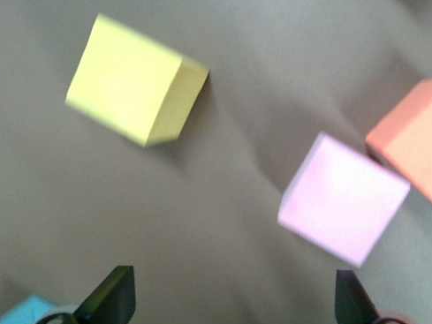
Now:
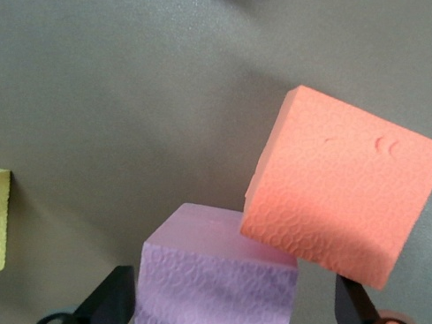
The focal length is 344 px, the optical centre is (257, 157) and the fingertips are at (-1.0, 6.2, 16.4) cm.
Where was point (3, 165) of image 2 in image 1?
[205, 62]
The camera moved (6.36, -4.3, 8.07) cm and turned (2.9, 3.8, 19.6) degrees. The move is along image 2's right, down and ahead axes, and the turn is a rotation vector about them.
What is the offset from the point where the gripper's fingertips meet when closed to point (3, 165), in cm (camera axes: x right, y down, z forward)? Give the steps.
Same point in image 1: (205, 62)
Lens distortion: small
Corrected for the turn = (205, 62) rotated by (-2.9, -3.8, -19.6) degrees = (156, 106)
Shift in x = 156 - 3 = 153 px
Pixels from centre = 156 - 257 = -101 px
Depth = (focal length × move right - pixels from centre × move ahead) / shift = (344 × 6.36 - (-101) × 8.07) / 153 = (2187.84 - (-815.07)) / 153 = 3002.91 / 153 = 19.6 cm
Right of the camera ≈ -14.7 cm
Down from the camera ≈ 0.5 cm
Offset = (right, down, depth) - fingertips = (-14.7, 0.5, 19.6) - (-1.0, 6.2, 16.4) = (-13.7, -5.7, 3.2) cm
Between the fingers? no
